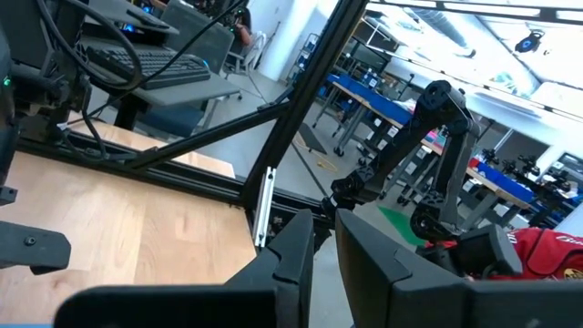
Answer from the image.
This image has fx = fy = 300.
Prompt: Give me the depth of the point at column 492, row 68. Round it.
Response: Roughly 494 cm.

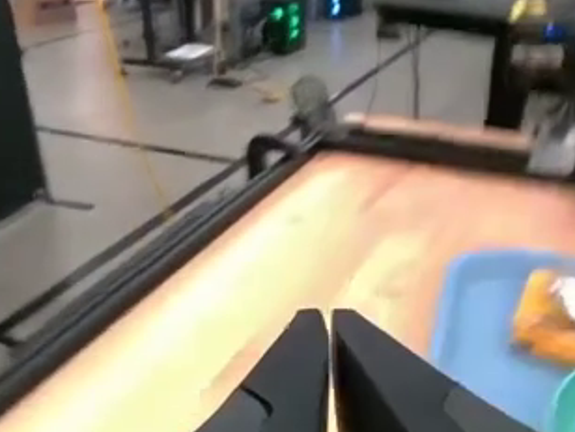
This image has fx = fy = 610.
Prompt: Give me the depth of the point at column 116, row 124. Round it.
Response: Roughly 368 cm.

